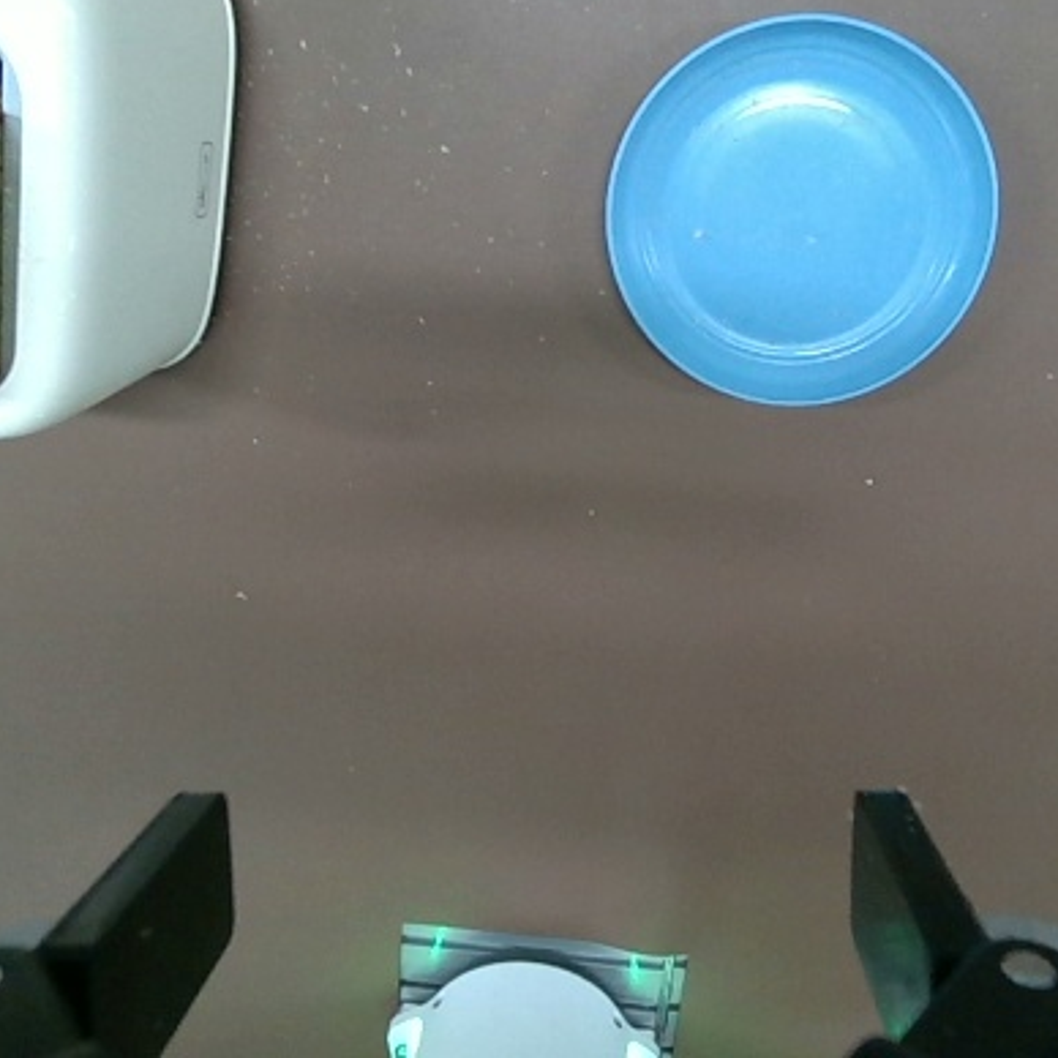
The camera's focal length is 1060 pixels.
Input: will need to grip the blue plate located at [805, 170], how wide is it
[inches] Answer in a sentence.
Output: The true width of the blue plate located at [805, 170] is 7.8 inches.
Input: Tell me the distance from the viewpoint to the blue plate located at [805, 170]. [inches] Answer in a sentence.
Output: The z-distance from the camera to the blue plate located at [805, 170] is 21.5 inches.
